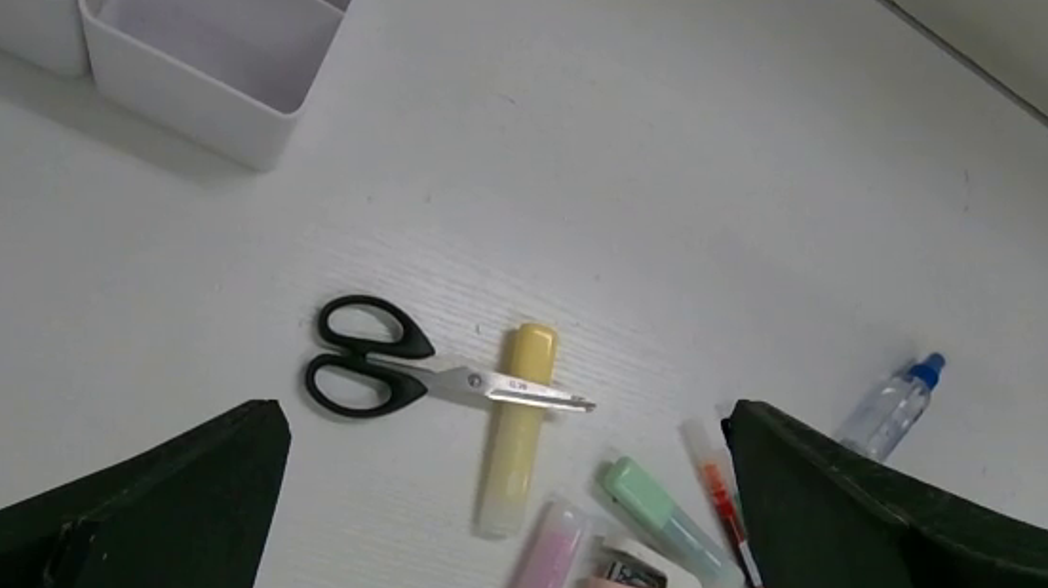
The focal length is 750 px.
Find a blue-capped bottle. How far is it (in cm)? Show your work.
Pixel: (887, 413)
Edges: (879, 389), (915, 419)
Size in pixels = sqrt((915 - 879)^2 + (419 - 389)^2) = 47 px
Real size: about 3.4 cm
Depth = focal length * real size / size in pixels = 750 * 3.4 / 47 = 54.3 cm
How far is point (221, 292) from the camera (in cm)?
36.5
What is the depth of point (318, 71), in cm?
32.3
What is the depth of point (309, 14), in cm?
32.4
